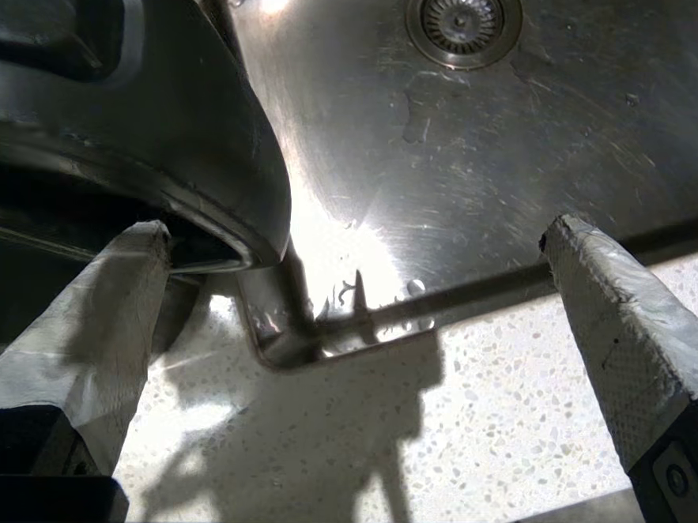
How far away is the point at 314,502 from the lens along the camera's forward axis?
0.254 meters

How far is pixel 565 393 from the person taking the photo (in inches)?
10.65

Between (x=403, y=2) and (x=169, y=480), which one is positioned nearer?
(x=169, y=480)

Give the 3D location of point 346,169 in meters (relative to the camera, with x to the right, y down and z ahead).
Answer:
(-0.003, -0.089, 0.498)

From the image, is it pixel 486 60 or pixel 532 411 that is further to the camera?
pixel 486 60

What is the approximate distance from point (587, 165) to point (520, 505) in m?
0.357

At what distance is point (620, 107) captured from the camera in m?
0.516

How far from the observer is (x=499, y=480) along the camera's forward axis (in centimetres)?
26.1

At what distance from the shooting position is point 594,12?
532 mm

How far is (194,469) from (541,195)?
15.59 inches

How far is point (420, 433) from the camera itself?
26.3cm

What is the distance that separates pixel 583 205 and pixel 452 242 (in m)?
0.130

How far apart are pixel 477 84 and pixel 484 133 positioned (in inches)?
2.04

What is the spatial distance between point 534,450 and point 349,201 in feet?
0.955

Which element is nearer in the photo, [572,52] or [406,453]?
[406,453]

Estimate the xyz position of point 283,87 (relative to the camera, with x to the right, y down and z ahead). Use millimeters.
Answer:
(-66, -173, 507)

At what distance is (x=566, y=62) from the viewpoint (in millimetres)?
524

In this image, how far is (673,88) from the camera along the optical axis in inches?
20.42

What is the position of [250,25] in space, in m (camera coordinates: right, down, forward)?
(-0.100, -0.240, 0.516)

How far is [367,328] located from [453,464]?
22.0 cm

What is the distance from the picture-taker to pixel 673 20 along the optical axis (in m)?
0.530
